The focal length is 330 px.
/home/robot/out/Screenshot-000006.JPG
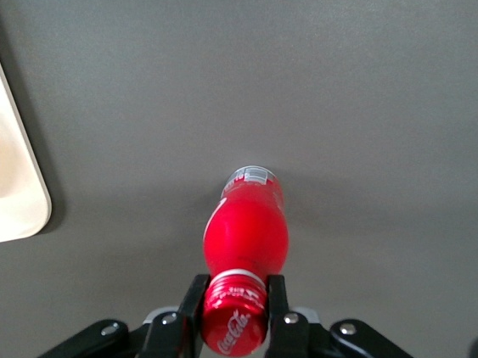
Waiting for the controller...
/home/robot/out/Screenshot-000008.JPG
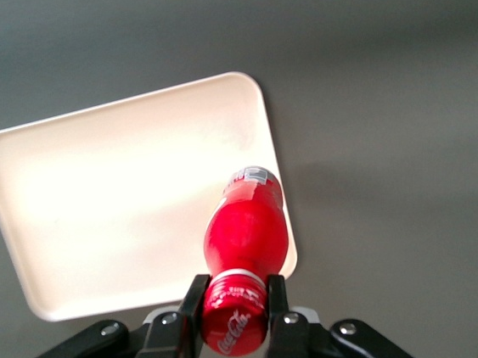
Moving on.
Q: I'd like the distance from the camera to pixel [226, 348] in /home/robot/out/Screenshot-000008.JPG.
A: 0.125 metres
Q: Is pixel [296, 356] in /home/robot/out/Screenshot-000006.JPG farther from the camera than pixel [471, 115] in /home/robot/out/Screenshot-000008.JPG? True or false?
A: False
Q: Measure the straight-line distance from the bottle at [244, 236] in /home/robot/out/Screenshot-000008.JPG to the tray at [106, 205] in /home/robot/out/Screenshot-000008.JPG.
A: 0.325 metres
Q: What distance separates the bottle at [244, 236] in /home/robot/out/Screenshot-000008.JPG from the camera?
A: 0.161 metres
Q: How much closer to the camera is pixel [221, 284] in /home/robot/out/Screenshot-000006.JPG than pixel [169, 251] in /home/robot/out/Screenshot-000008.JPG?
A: 0.307 metres
